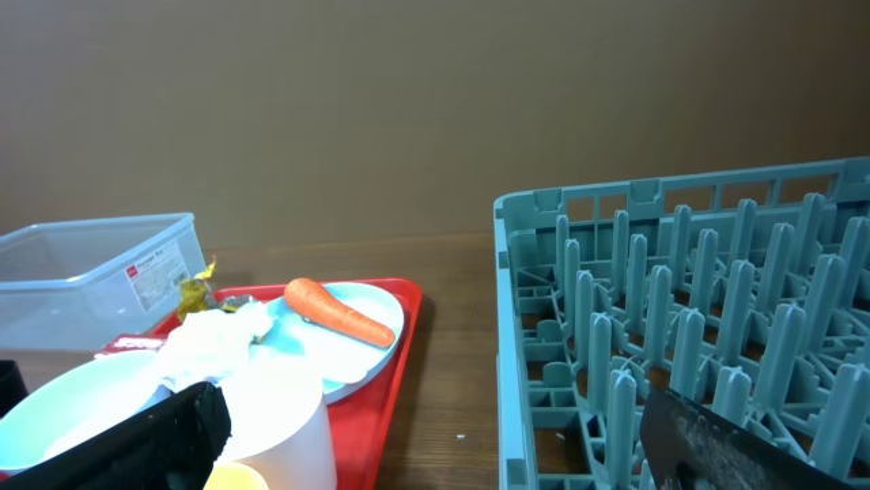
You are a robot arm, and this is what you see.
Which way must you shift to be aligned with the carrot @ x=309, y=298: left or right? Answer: left
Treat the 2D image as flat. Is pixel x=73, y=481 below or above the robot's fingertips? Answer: below
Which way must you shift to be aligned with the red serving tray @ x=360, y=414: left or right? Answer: left
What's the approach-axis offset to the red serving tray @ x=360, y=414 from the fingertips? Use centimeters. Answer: 18.8
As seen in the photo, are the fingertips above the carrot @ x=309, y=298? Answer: no
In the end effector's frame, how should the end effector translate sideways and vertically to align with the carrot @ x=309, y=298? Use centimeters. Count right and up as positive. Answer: -12.8, -16.9
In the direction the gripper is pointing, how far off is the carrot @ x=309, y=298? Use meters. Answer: 0.319
